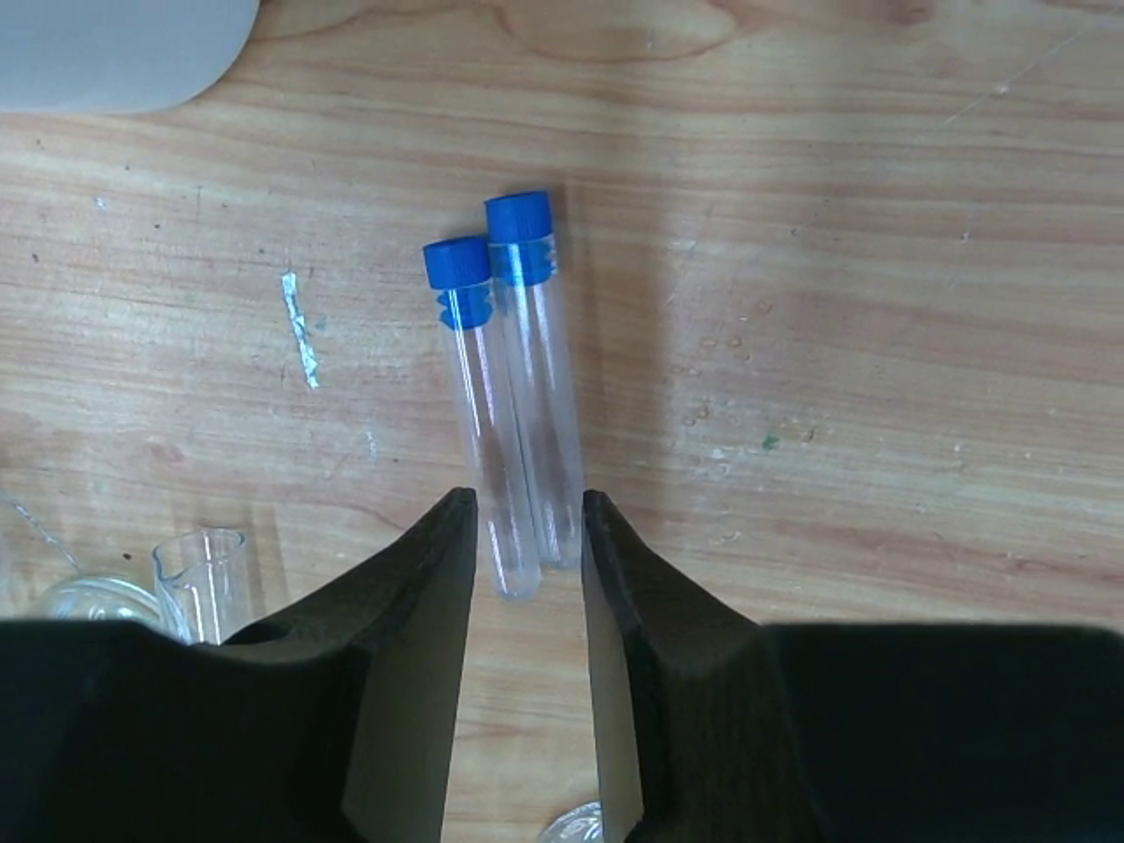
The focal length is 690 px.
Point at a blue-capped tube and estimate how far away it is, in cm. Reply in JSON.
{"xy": [459, 267], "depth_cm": 13.6}
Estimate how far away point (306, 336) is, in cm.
15.1
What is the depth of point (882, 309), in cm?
14.5
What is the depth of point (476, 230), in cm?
14.2
